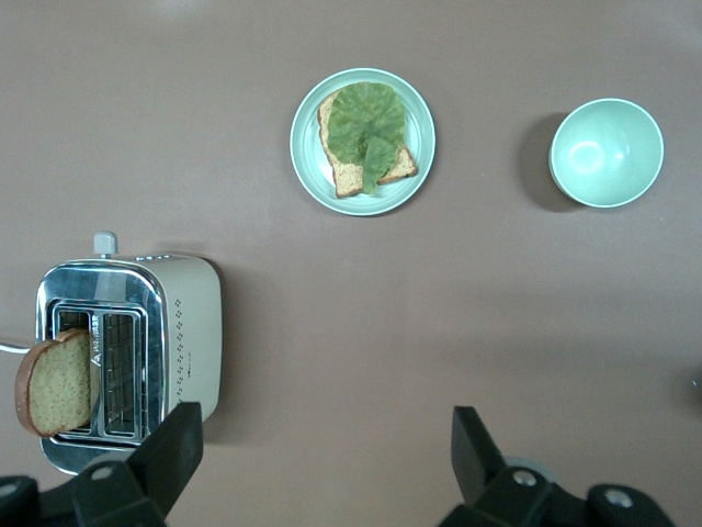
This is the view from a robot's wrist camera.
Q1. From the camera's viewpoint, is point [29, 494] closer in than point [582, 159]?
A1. Yes.

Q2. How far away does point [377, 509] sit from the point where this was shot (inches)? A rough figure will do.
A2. Judging by eye, point [377, 509] is 25 inches from the camera.

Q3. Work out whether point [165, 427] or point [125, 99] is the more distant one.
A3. Of point [165, 427] and point [125, 99], the camera is farther from point [125, 99].

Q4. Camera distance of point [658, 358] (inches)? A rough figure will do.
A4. The distance between the lens and point [658, 358] is 23 inches.

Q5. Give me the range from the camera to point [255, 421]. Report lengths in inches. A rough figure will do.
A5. Point [255, 421] is at a depth of 26 inches.

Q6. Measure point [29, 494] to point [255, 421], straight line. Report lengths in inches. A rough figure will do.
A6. From point [29, 494] to point [255, 421] it is 23 inches.

